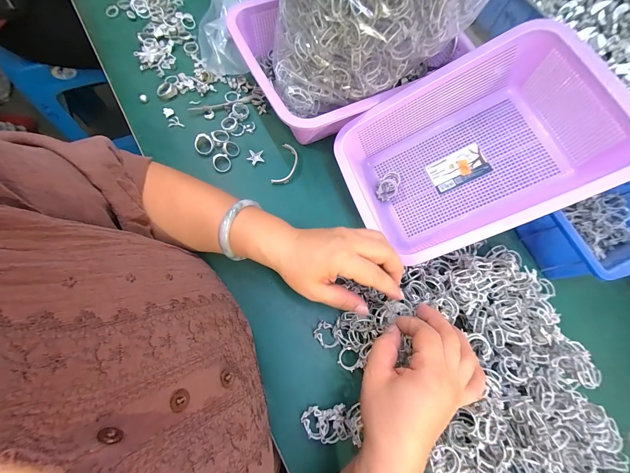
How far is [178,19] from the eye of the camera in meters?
0.437

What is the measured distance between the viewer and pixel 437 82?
31.1 cm

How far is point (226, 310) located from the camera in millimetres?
262

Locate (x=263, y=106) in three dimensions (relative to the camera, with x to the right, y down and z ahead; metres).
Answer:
(-0.078, -0.195, 0.402)

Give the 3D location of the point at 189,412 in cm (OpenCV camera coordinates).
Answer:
(-9.0, 12.6, 19.1)

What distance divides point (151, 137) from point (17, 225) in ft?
0.886

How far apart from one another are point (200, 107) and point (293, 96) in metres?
0.151

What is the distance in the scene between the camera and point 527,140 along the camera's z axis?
0.327 metres

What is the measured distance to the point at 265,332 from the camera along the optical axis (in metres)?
0.322

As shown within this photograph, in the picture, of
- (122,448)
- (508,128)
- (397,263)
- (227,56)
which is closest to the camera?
(122,448)

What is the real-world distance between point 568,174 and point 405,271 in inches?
8.46

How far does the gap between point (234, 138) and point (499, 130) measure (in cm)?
35.6

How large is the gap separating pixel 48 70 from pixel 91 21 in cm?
45.8

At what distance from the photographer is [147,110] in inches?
15.20

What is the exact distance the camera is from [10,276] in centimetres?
14.2

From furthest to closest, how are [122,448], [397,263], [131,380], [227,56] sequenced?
[227,56] → [397,263] → [131,380] → [122,448]

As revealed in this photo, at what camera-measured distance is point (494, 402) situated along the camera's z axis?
25.4 cm

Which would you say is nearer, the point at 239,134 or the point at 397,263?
the point at 397,263

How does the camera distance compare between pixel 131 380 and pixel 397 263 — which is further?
pixel 397 263

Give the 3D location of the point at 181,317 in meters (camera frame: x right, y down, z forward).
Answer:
(-0.105, 0.064, 0.209)

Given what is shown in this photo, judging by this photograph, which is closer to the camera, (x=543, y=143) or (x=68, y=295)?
(x=68, y=295)

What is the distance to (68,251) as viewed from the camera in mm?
169

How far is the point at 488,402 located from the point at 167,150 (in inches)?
18.82
